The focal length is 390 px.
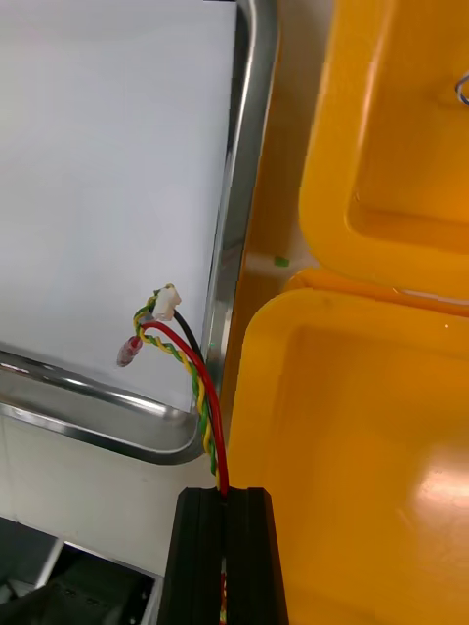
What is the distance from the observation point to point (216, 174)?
0.193m

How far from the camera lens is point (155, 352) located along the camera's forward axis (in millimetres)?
240

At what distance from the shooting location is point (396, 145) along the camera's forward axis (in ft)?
0.560

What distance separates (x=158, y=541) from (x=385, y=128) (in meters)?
0.325

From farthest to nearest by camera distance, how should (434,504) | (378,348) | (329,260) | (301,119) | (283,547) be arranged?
(283,547) > (434,504) > (378,348) > (301,119) > (329,260)

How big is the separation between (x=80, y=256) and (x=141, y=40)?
0.117 metres

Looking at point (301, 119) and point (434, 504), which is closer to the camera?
point (301, 119)

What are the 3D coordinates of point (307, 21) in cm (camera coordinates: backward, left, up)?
(-16.6, -3.5, 12.6)

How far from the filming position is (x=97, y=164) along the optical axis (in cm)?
20.7

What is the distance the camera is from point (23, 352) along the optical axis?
0.883ft

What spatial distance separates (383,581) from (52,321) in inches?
11.09

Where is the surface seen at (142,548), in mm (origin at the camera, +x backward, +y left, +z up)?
(-317, 70, -196)

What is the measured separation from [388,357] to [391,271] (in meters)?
0.093

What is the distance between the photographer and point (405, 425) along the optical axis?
0.709ft

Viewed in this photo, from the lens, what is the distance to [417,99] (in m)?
0.163

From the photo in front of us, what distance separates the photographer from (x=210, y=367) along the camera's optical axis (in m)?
0.204

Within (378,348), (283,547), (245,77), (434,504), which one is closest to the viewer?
(245,77)

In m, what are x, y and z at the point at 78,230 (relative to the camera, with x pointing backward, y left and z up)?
(-0.224, 0.086, 0.047)

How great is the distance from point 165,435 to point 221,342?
0.257ft

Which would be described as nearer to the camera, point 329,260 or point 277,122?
point 329,260

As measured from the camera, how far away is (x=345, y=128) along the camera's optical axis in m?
0.118

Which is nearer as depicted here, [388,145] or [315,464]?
[388,145]

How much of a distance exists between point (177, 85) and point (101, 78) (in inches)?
1.64
